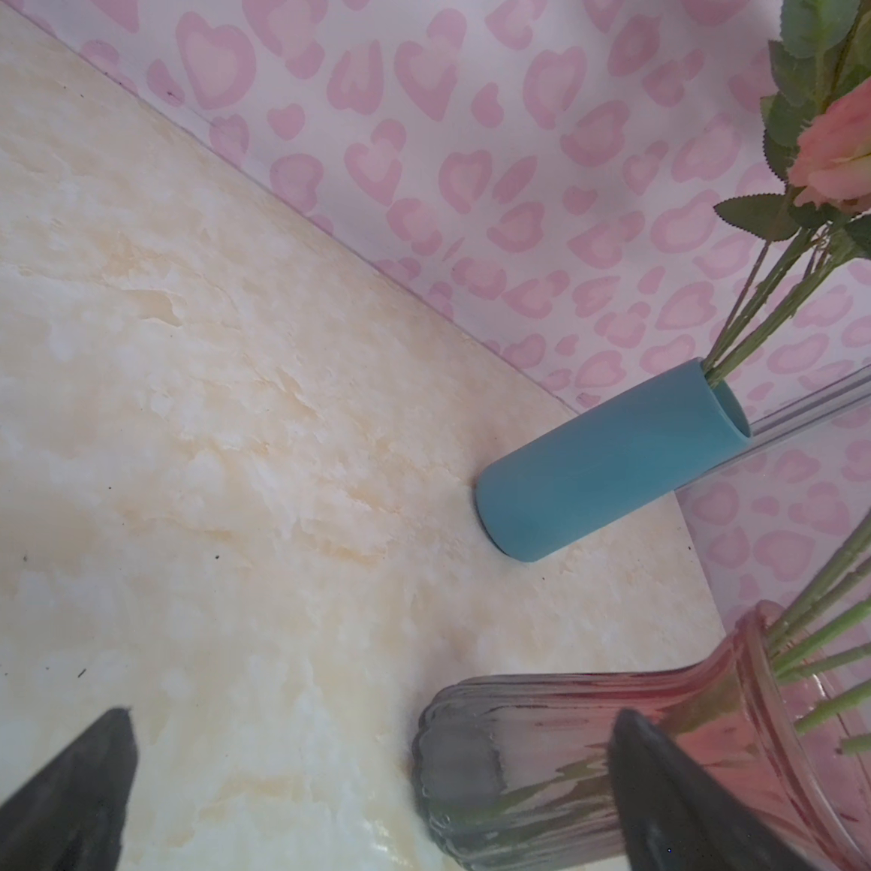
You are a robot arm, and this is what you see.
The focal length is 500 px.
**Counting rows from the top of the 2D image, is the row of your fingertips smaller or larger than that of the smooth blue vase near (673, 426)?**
Larger

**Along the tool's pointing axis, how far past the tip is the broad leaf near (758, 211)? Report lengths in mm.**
Around 333mm

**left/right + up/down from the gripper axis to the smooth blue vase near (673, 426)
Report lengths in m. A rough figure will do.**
Right by 0.23m, down by 0.06m

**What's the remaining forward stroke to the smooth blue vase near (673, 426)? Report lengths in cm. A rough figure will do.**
Around 27cm

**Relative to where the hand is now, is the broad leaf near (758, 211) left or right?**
Right

